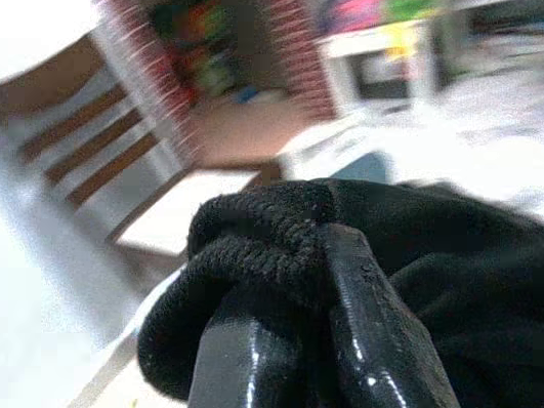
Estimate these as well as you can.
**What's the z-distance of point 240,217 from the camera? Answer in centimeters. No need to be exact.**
7

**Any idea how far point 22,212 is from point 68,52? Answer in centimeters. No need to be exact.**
40

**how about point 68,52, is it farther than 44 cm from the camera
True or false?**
True.

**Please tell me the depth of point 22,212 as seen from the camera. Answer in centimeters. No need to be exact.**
99

